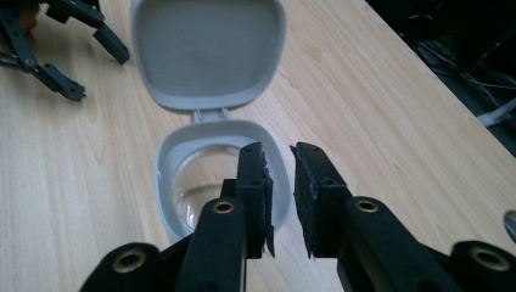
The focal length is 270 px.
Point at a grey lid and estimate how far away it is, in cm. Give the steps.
Pixel: (208, 41)
Edge pixels: (135, 55), (279, 55)
Apparent size = 279 - 135 = 144 px
Real size ≈ 8.0 cm
Distance from the camera = focal length * real size / apparent size = 270 * 8.0 / 144 = 15.0 cm
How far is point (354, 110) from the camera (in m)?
0.342
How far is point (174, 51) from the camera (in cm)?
14.3
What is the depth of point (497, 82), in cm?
158.2
